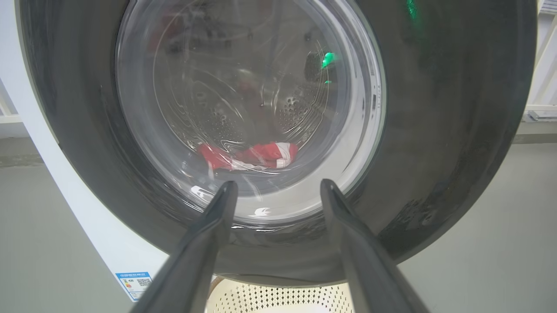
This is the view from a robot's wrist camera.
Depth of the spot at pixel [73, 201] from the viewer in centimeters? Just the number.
33.5
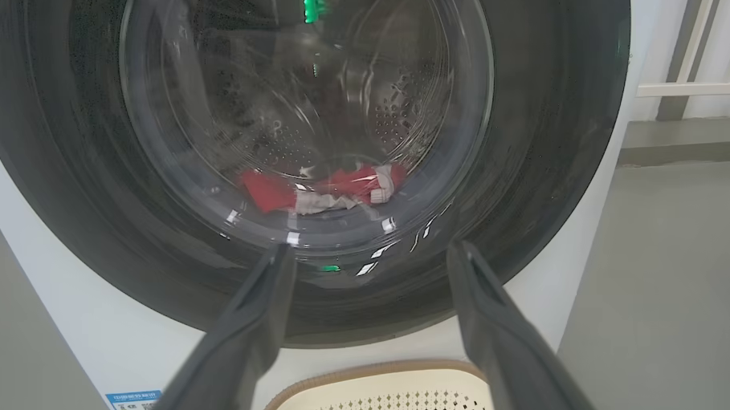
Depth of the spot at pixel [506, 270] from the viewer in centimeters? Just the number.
38.1
